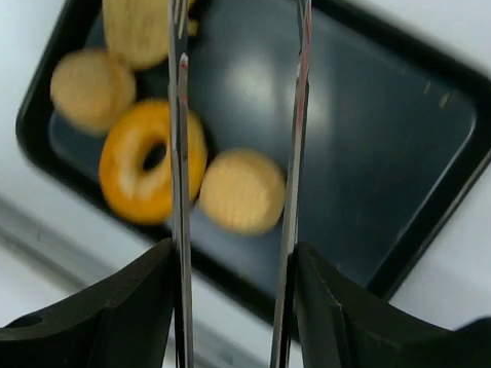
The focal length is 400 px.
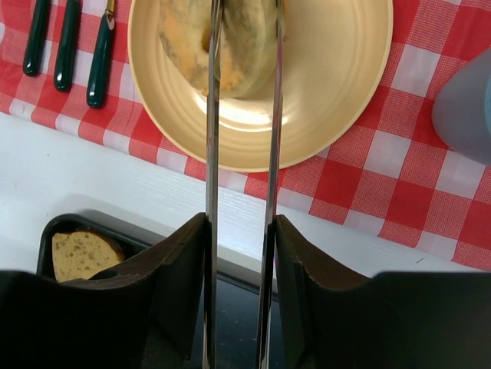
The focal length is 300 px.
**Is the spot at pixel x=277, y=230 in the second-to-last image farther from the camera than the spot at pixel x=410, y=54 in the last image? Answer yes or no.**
Yes

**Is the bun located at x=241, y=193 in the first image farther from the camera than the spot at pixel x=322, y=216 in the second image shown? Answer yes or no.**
Yes

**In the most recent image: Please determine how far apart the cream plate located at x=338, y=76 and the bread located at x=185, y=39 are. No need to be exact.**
~0.12 m

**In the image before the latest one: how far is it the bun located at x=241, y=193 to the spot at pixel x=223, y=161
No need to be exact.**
~0.03 m

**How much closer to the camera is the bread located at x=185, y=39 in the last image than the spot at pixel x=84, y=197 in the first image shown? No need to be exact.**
0.13 m

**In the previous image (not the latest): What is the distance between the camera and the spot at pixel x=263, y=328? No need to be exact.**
~0.34 m

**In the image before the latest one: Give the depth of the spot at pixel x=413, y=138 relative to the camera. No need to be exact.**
~0.30 m

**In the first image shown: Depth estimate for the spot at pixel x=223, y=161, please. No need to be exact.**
~0.30 m

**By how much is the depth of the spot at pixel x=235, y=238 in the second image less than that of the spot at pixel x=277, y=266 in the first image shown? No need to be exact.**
0.05 m

